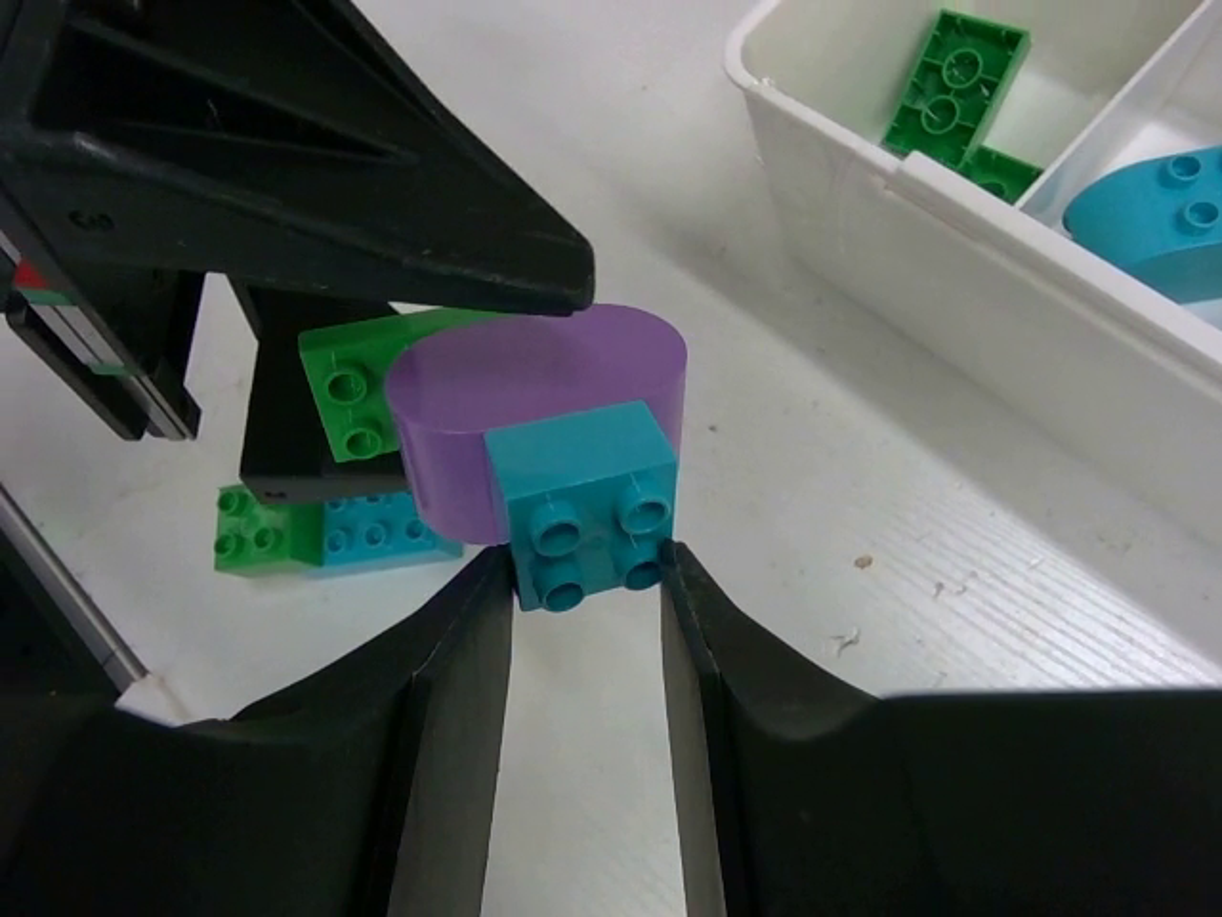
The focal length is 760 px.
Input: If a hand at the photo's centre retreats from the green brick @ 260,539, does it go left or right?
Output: right
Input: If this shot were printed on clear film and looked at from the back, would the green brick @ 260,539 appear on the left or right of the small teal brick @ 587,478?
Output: right
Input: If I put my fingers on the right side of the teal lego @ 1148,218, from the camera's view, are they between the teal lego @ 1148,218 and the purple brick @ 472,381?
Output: no
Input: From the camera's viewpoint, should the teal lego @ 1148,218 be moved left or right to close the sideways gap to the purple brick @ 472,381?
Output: left
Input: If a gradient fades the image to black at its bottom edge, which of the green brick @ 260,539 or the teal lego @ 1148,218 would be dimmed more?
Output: the green brick
